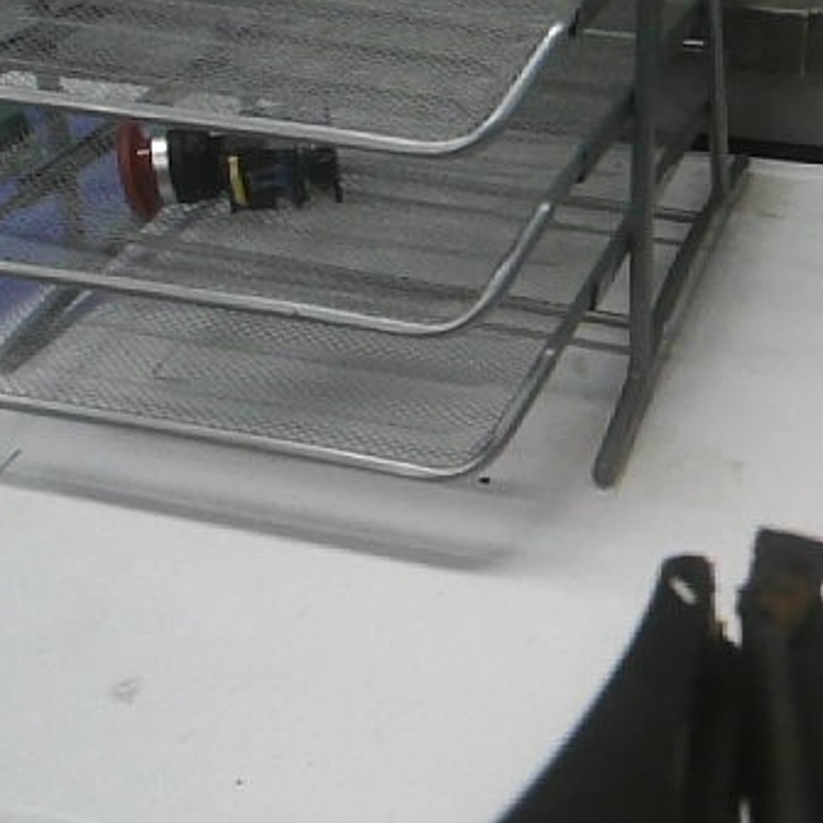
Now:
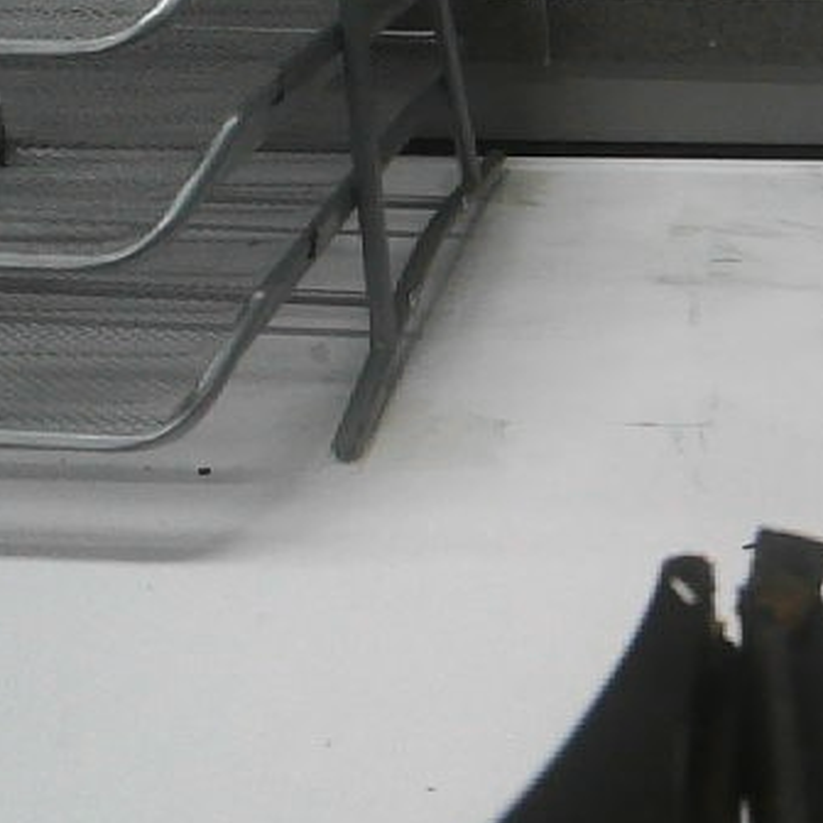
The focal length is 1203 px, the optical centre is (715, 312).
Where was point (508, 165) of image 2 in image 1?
[753, 168]
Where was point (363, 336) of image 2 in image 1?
[619, 356]
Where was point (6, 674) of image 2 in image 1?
[331, 664]
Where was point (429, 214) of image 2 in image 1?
[685, 228]
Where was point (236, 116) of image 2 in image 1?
[547, 202]
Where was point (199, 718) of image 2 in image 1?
[484, 731]
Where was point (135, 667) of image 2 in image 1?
[433, 672]
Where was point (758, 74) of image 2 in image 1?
out of view
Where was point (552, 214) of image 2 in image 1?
[792, 230]
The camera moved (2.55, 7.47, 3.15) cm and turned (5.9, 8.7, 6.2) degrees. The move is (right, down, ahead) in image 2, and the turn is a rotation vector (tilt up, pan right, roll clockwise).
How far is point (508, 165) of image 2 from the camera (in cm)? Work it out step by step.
In image 1: (753, 168)
Lens distortion: small
With the camera's turn undone = (753, 168) rotated by (-5.9, -8.7, -6.2) degrees = (561, 299)
Shift in y = 299 - 165 = 134 px
Pixels from centre = 299 - 312 = -13 px
Depth = (focal length × move down - pixels from centre × move ahead) / shift = (1203 × 7.47 - (-13) × 3.15) / 134 = (8986.41 - (-40.95)) / 134 = 9027.36 / 134 = 67.4 cm
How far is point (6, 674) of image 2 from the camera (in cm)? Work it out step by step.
In image 1: (331, 664)
Lens distortion: small
With the camera's turn undone = (331, 664) rotated by (-5.9, -8.7, -6.2) degrees = (150, 885)
Shift in y = 885 - 674 = 211 px
Pixels from centre = 885 - 312 = 573 px
Depth = (focal length × move down - pixels from centre × move ahead) / shift = (1203 × 7.47 - 573 × 3.15) / 211 = (8986.41 - 1804.95) / 211 = 7181.46 / 211 = 34.0 cm
